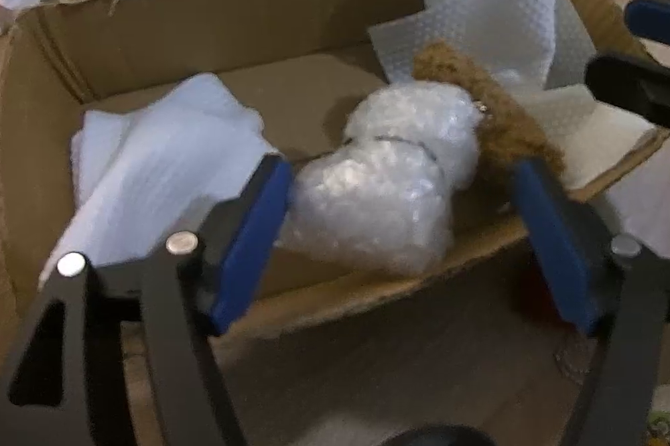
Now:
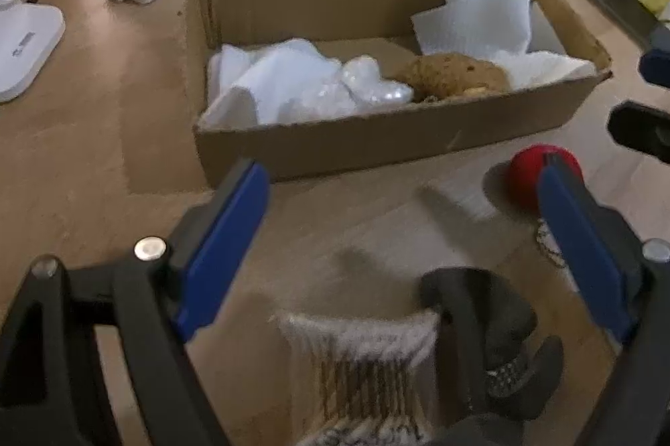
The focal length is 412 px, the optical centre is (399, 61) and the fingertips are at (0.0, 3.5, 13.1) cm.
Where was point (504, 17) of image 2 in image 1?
[515, 21]
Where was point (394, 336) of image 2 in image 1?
out of view
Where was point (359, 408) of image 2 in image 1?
out of view
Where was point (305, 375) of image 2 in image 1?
out of view
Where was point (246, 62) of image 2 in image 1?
[117, 140]
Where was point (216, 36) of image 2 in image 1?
[84, 86]
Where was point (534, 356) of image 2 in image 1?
out of view
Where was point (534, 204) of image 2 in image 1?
[547, 301]
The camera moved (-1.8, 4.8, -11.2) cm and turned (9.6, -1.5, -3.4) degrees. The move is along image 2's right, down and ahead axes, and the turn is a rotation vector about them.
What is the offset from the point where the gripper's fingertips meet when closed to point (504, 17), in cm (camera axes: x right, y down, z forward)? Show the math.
Match in image 1: (515, 21)
Lens distortion: small
Without the rotation = (515, 21) rotated by (-9.6, 1.5, 3.4) degrees = (527, 97)
Shift in y = 97 - 17 = 80 px
Pixels from centre = 97 - 61 = 36 px
Depth = (focal length * move down - pixels from centre * move ahead) / shift = (412 * 4.8 - 36 * (-11.2)) / 80 = (1977.6 - (-403.2)) / 80 = 2380.8 / 80 = 29.8 cm
Right of the camera ≈ 7.8 cm
Down from the camera ≈ -3.3 cm
From the fingertips = (right, down, depth) - fingertips = (7.8, -3.3, 29.8) - (0.0, 3.5, 13.1) = (7.8, -6.8, 16.7) cm
Between the fingers? no
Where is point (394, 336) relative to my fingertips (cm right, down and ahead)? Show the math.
Match in image 1: out of view, so can't triangulate
Depth ≈ 14.1 cm
Right of the camera ≈ -0.2 cm
Down from the camera ≈ 11.3 cm
From the fingertips = (right, down, depth) - fingertips = (-0.2, 11.3, 14.1) - (0.0, 3.5, 13.1) = (-0.2, 7.8, 1.0) cm
Between the fingers? no
